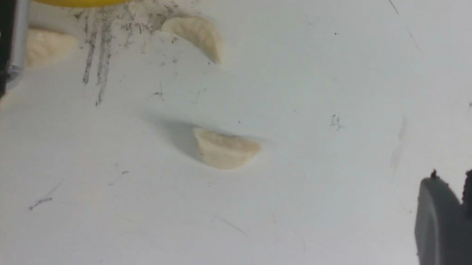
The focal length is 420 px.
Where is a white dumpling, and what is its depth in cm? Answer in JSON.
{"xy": [225, 151], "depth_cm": 34.3}
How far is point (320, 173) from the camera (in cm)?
37.4
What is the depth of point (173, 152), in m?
0.353
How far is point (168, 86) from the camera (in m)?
0.369
